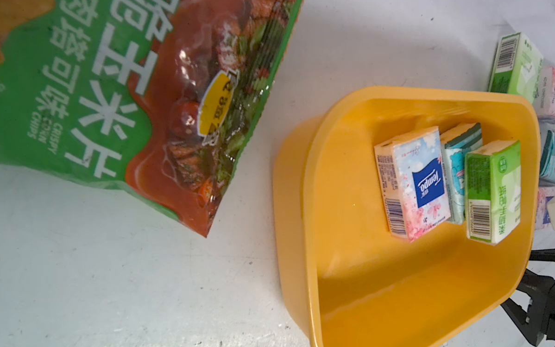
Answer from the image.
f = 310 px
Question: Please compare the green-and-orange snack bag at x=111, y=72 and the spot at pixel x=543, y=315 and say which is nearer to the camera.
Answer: green-and-orange snack bag at x=111, y=72

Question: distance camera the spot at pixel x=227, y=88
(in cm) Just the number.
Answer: 13.9

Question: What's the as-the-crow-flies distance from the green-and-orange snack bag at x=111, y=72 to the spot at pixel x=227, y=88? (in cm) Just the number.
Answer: 4.0

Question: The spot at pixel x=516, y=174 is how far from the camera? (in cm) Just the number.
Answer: 23.1

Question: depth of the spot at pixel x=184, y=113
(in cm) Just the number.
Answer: 13.1

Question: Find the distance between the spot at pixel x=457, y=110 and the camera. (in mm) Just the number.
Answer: 233

